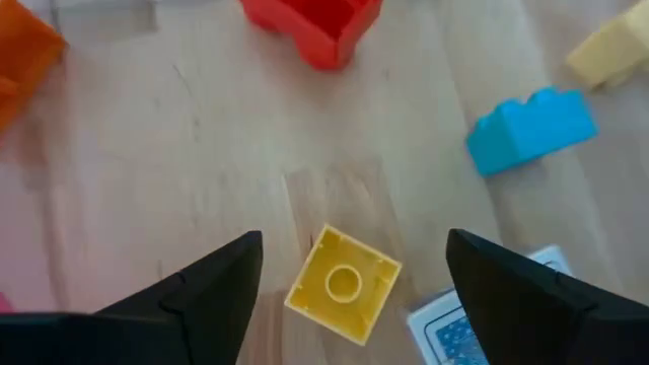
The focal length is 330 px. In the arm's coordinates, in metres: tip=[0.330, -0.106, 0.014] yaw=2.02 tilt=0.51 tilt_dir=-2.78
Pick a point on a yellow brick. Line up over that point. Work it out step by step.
Yellow brick: pixel (348, 275)
Where the gripper would land: (352, 242)
Gap right in the picture ~ -0.002 m
Gap up in the picture ~ -0.011 m
Picture right, in the arm's axes = (cos(yaw), sin(yaw)) = (cos(2.02), sin(2.02)) = (-0.434, 0.901)
Picture up, in the arm's axes = (-sin(yaw), cos(yaw)) = (-0.901, -0.434)
Move = gap right * picture right + gap up * picture up = -0.002 * (-0.434, 0.901) + (-0.011) * (-0.901, -0.434) = (0.011, 0.003) m
New position = tip + move = (0.330, -0.106) + (0.011, 0.003) = (0.341, -0.103) m
Length of the move = sqrt(0.011**2 + 0.003**2) = 0.011 m
Lined up before moving (within 0.02 m)? 0.011 < 0.02, so yes
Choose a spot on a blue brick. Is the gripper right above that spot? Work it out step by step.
Blue brick: pixel (528, 130)
Where the gripper would land: (352, 242)
Gap right in the picture ~ 0.062 m
Gap up in the picture ~ 0.040 m
Picture right, in the arm's axes = (cos(yaw), sin(yaw)) = (cos(2.02), sin(2.02)) = (-0.434, 0.901)
Picture up, in the arm's axes = (-sin(yaw), cos(yaw)) = (-0.901, -0.434)
Move = gap right * picture right + gap up * picture up = 0.062 * (-0.434, 0.901) + 0.040 * (-0.901, -0.434) = (-0.063, 0.039) m
New position = tip + move = (0.330, -0.106) + (-0.063, 0.039) = (0.267, -0.067) m
Length of the move = sqrt((-0.063)**2 + 0.039**2) = 0.074 m
Lined up (within 0.02 m)? 0.074 >= 0.02, so no
